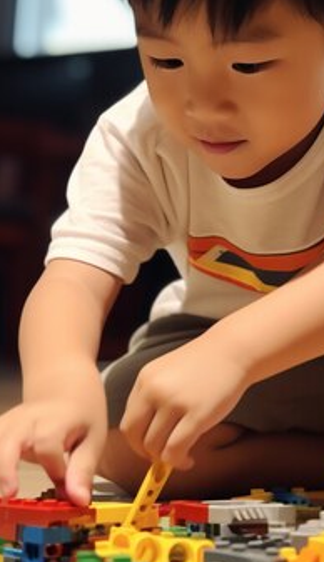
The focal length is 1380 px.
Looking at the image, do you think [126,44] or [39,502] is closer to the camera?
[39,502]

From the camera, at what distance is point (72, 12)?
521 centimetres

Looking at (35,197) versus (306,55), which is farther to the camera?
(35,197)

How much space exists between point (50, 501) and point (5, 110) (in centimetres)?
390

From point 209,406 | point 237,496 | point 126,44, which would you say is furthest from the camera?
point 126,44

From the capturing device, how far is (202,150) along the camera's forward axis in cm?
91

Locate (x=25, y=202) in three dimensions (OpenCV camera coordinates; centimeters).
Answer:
(-39, -22, 397)

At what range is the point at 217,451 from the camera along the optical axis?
120 centimetres

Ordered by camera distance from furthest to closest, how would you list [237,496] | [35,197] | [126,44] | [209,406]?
[126,44]
[35,197]
[237,496]
[209,406]

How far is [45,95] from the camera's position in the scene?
4.48m

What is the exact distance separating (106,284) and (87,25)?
4261 mm

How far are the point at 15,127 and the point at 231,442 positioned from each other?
280cm

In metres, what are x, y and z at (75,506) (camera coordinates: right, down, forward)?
(-0.05, 0.13, 0.77)

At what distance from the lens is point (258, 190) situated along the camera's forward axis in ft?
3.50

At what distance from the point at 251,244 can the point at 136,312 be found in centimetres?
223

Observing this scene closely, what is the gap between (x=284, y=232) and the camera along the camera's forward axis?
1.10 meters

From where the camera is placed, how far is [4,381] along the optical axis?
3.21 meters

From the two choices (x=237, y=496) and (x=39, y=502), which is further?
(x=237, y=496)

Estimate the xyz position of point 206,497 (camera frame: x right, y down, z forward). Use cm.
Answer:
(4, 19, 118)

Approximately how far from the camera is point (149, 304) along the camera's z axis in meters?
3.31

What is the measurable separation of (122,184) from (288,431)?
277 millimetres

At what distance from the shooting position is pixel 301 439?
4.00ft

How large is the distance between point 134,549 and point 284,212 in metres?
0.42
